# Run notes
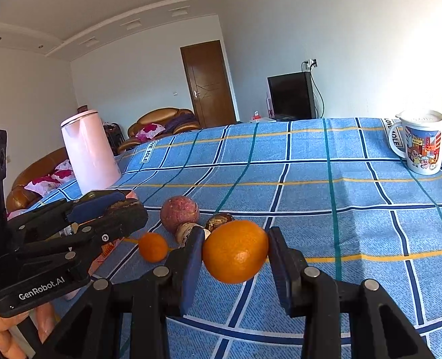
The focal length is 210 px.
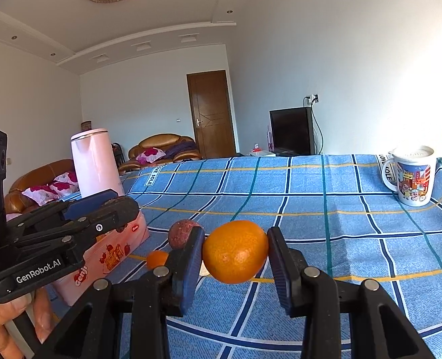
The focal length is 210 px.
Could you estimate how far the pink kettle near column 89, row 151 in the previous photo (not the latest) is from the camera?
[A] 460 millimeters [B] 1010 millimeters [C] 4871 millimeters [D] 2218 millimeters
A
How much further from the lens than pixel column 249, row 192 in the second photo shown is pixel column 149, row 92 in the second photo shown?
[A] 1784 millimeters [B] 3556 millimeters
B
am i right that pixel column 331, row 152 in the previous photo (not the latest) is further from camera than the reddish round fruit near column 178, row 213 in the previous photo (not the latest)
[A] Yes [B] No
A
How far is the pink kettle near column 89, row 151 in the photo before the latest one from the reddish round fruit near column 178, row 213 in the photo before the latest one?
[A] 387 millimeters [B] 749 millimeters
A
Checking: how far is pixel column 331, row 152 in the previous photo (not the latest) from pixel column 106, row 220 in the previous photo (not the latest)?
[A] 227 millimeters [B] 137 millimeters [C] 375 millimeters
C
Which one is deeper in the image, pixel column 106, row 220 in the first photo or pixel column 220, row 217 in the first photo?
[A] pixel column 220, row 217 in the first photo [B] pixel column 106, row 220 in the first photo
A
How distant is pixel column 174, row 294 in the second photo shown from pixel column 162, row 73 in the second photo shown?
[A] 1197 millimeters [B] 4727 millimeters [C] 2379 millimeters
B
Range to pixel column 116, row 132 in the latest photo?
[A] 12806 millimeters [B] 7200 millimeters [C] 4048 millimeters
C
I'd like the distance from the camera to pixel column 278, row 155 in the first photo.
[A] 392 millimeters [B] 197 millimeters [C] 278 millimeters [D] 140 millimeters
A
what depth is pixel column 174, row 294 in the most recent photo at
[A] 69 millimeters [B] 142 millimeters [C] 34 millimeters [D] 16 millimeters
A
